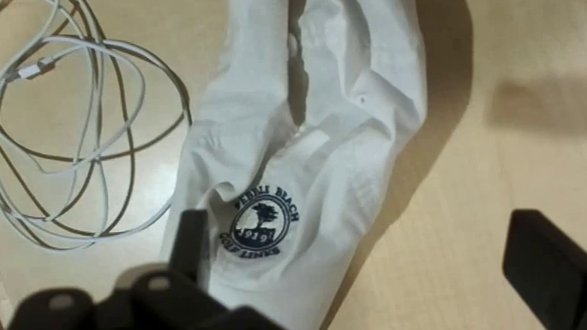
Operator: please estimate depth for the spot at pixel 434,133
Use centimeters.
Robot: Approx. 31.7 centimeters
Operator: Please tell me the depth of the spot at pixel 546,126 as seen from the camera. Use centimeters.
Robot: Approx. 30.3 centimeters
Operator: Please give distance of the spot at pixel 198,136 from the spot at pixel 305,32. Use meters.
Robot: Approx. 0.086 meters
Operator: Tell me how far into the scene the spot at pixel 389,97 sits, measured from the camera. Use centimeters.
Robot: Approx. 26.6 centimeters
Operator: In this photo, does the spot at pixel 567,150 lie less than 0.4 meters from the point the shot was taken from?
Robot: Yes
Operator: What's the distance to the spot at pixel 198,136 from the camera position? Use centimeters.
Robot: Approx. 32.0 centimeters
